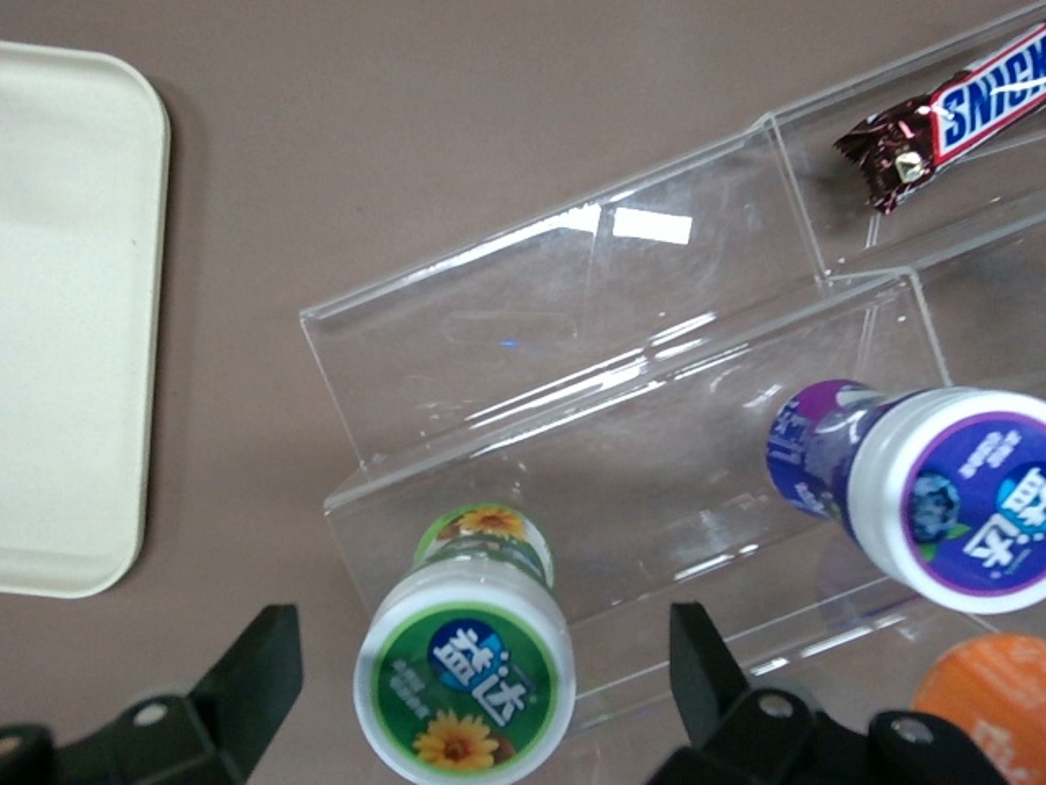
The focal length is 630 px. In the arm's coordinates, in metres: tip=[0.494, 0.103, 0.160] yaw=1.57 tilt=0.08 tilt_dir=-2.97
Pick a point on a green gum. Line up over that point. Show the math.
Green gum: at (469, 671)
Going straight down, the gripper lands at: (490, 609)
Error right in the picture: about -0.005 m
Error up in the picture: about -0.013 m
Picture right, in the arm's axes = (cos(yaw), sin(yaw)) = (cos(1.57), sin(1.57)) = (0.001, 1.000)
Picture up, in the arm's axes = (-sin(yaw), cos(yaw)) = (-1.000, 0.001)
Move = error right * picture right + error up * picture up = -0.005 * (0.001, 1.000) + (-0.013) * (-1.000, 0.001) = (0.013, -0.005) m
Goal = tip + move = (0.494, 0.103) + (0.013, -0.005) = (0.507, 0.098) m
Length of the move = sqrt(0.013^2 + (-0.005)^2) = 0.014 m
Lined up before moving (within 0.02 m)? 0.014 < 0.02, so yes
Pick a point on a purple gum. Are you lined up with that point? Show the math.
Purple gum: at (940, 483)
Going straight down, the gripper lands at: (490, 609)
Error right in the picture: about 0.108 m
Error up in the picture: about 0.030 m
Picture right, in the arm's axes = (cos(yaw), sin(yaw)) = (cos(1.57), sin(1.57)) = (0.001, 1.000)
Picture up, in the arm's axes = (-sin(yaw), cos(yaw)) = (-1.000, 0.001)
Move = error right * picture right + error up * picture up = 0.108 * (0.001, 1.000) + 0.030 * (-1.000, 0.001) = (-0.030, 0.108) m
Goal = tip + move = (0.494, 0.103) + (-0.030, 0.108) = (0.464, 0.211) m
Length of the move = sqrt((-0.030)^2 + 0.108^2) = 0.112 m
Lined up (within 0.02 m)? 0.112 >= 0.02, so no
